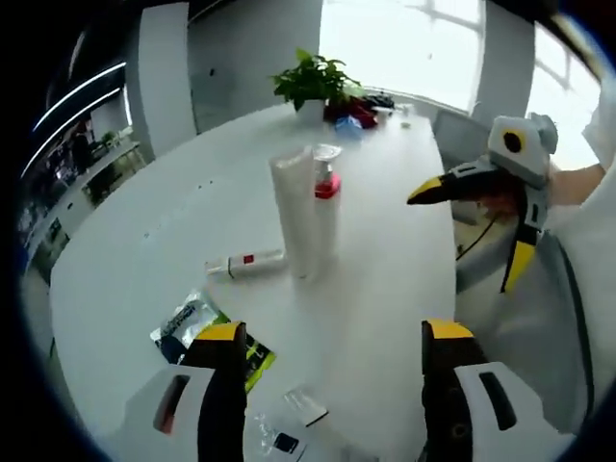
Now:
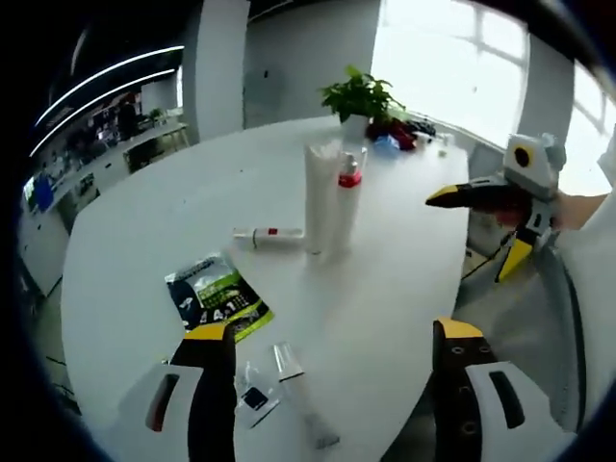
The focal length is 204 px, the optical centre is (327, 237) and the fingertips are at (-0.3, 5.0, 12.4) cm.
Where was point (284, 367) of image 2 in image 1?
[306, 411]
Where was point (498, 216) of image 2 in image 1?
[485, 201]
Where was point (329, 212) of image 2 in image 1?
[310, 229]
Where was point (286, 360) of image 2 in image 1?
[306, 405]
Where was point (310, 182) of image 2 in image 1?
[282, 199]
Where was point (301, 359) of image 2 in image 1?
[317, 398]
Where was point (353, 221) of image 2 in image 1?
[337, 232]
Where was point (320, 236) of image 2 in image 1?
[305, 258]
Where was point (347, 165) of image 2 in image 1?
[322, 172]
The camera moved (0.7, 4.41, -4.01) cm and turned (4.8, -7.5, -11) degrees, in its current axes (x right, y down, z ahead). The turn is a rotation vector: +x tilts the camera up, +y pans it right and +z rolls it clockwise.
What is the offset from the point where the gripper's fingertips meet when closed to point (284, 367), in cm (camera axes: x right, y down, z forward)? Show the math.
In image 1: (306, 411)
Lens distortion: too large to triangulate
Depth ≈ 17.4 cm
Right of the camera ≈ -4.4 cm
Down from the camera ≈ 13.2 cm
From the fingertips = (right, down, depth) - fingertips = (-4.4, 13.2, 17.4) - (-0.3, 5.0, 12.4) = (-4.1, 8.2, 5.0) cm
Is that point where the fingertips would close? no
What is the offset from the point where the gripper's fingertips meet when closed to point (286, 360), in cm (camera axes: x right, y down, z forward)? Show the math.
In image 1: (306, 405)
Lens distortion: too large to triangulate
Depth ≈ 18.3 cm
Right of the camera ≈ -4.4 cm
Down from the camera ≈ 12.9 cm
From the fingertips = (right, down, depth) - fingertips = (-4.4, 12.9, 18.3) - (-0.3, 5.0, 12.4) = (-4.1, 7.9, 5.9) cm
Is that point where the fingertips would close? no
